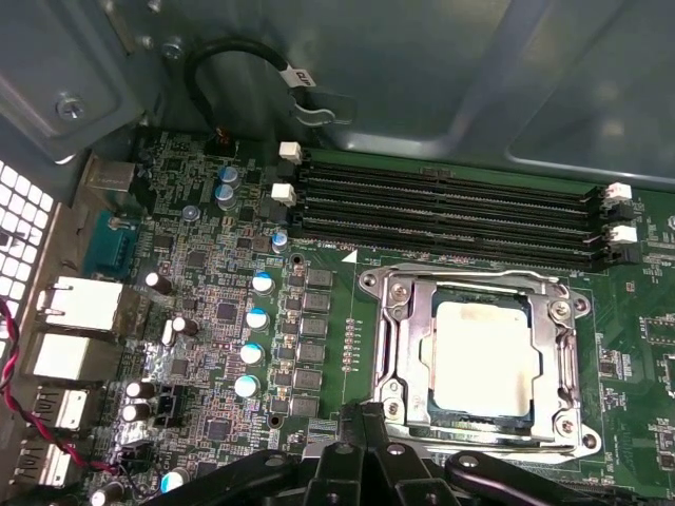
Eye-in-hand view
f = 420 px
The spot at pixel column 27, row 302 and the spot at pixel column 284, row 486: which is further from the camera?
the spot at pixel column 27, row 302
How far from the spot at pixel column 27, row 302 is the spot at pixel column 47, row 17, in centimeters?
8.8 cm
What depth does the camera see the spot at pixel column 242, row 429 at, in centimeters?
16.3 cm
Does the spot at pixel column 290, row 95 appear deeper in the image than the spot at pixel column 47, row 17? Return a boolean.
true
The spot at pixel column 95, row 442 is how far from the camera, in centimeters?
15.8 cm
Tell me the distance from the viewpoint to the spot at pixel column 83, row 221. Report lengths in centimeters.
16.2 cm
